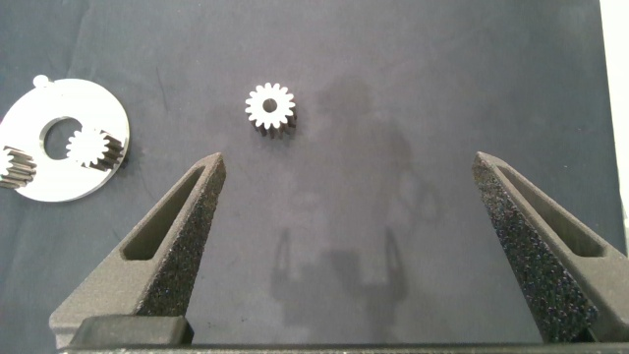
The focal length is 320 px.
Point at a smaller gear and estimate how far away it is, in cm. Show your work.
Position in the image: (269, 109)
Endpoints: (268, 82), (272, 136)
Apparent size = sqrt((272 - 268)**2 + (136 - 82)**2) = 54 px
Real size ~ 5.6 cm
Depth = focal length * real size / apparent size = 320 * 5.6 / 54 = 33.2 cm
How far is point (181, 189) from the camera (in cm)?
10.2
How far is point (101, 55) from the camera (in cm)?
37.5
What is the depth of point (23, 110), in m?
0.350
